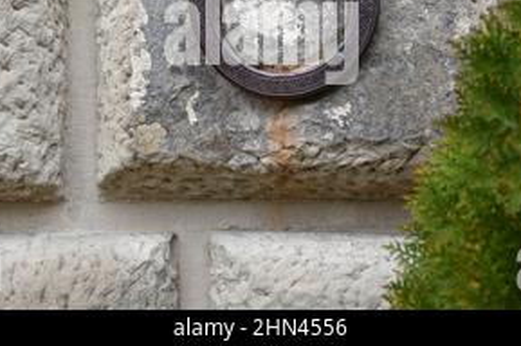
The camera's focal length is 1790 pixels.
Straight-line distance, pixel column 267, row 87 to the rough stone block seen at column 274, row 134 in centimeters? Roughly is fine.
5
What distance is the rough stone block seen at column 274, row 134 from the camera at in centimeters? Roughly is fine.
179
the camera and pixel column 201, row 136 less than 100cm apart?
Nope.
